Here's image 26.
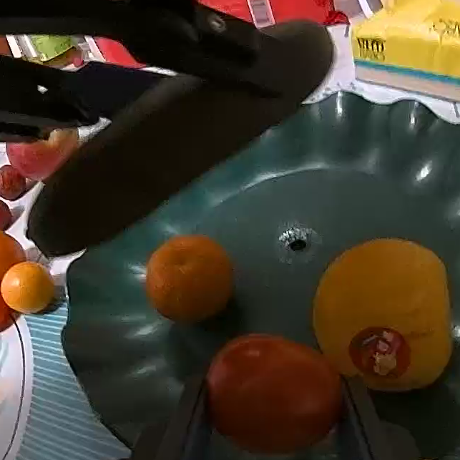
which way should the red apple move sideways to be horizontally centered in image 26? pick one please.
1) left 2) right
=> 2
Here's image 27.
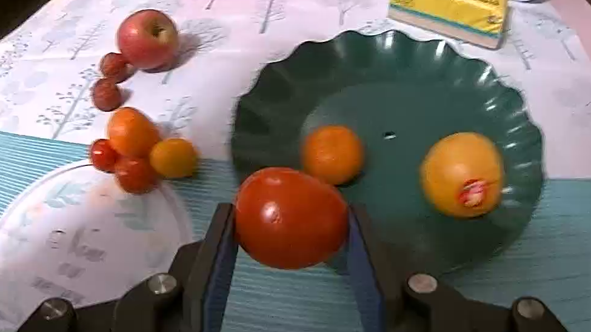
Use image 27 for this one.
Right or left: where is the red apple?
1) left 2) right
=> 1
